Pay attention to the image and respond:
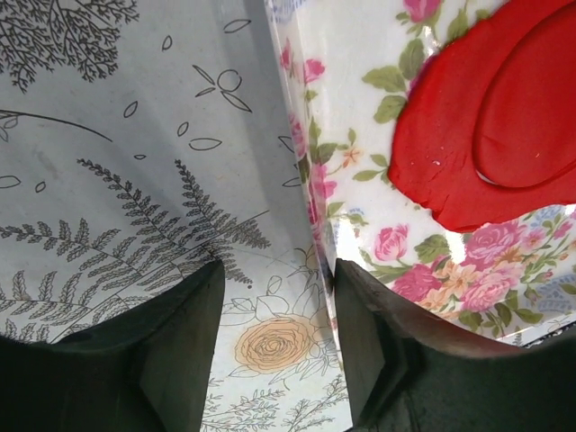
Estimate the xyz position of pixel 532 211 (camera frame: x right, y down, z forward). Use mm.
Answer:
(110, -2, 175)

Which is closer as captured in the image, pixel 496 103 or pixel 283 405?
pixel 496 103

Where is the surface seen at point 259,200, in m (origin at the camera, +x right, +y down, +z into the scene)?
(-0.010, -0.006, 0.138)

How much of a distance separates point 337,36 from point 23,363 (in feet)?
0.354

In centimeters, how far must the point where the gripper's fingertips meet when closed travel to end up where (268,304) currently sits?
2.7

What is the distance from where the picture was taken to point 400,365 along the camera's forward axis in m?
0.061

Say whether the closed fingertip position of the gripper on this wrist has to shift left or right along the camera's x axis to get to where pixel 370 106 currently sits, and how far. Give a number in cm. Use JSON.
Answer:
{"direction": "right", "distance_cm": 3.1}

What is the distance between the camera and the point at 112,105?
0.356 feet

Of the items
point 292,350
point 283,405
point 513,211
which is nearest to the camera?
point 513,211

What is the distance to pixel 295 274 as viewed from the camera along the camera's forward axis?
163 mm

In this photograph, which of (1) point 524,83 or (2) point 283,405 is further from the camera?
(2) point 283,405

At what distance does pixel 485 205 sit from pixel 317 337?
0.322 feet

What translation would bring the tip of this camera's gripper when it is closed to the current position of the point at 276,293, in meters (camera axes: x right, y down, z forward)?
(-0.001, 0.013, 0.018)

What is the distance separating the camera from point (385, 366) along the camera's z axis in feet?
0.224

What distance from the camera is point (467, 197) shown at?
0.155 m

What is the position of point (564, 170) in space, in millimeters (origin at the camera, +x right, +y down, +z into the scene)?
(114, -19, 159)

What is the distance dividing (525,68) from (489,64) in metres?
0.014

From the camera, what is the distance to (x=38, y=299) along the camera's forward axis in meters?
0.137

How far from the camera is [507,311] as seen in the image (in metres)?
0.209

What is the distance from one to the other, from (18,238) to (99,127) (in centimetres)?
4.8

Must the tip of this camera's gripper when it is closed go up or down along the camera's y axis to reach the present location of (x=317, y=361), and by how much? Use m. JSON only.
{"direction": "down", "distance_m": 0.056}

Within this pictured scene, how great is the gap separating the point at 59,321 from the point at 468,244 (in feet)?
0.573

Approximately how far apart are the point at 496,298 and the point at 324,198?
0.426 feet

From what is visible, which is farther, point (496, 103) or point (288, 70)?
point (496, 103)

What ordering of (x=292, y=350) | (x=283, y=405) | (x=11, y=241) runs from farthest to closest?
(x=283, y=405) → (x=292, y=350) → (x=11, y=241)

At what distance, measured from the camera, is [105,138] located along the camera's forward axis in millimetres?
113

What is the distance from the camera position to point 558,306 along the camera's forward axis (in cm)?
20.9
